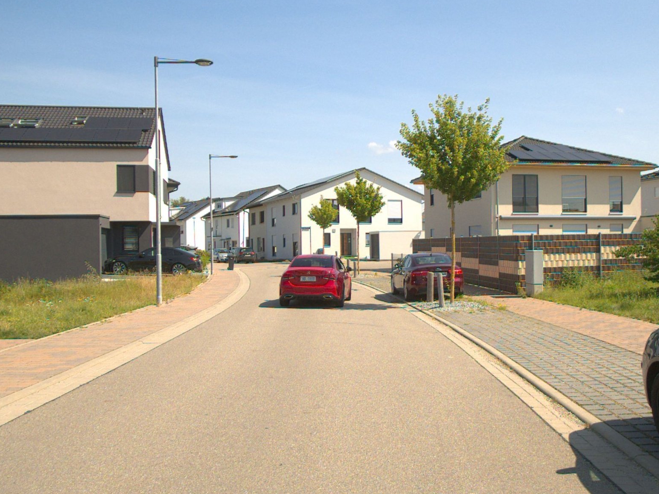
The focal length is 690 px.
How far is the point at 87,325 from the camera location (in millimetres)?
13573

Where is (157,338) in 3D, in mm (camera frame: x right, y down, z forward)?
(-2975, 1504, 12027)

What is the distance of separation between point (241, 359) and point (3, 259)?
27186 millimetres

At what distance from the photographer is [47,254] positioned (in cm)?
3321

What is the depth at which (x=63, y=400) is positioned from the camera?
23.1 ft

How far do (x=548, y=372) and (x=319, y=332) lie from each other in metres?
5.51

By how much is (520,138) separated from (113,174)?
25085mm

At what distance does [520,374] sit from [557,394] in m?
1.35

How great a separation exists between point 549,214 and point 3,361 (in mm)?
34770

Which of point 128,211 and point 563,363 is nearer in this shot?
point 563,363

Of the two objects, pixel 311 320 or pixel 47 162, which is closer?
pixel 311 320

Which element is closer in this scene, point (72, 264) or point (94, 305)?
point (94, 305)

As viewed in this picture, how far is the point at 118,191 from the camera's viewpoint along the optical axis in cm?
3609

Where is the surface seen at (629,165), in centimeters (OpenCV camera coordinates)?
(1778, -459, 3995)

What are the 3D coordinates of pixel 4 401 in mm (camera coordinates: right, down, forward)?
(-3192, 1445, 6902)

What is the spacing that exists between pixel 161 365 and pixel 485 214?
32228mm

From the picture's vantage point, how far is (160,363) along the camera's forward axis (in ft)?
30.7

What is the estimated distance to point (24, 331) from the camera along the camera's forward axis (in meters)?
12.1

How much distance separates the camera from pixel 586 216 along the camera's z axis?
130 feet

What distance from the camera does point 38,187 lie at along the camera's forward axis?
117 ft

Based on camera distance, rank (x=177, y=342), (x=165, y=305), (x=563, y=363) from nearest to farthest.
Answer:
(x=563, y=363)
(x=177, y=342)
(x=165, y=305)

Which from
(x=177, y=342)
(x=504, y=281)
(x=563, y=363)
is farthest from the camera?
(x=504, y=281)

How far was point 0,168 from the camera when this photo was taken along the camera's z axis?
35.3 meters
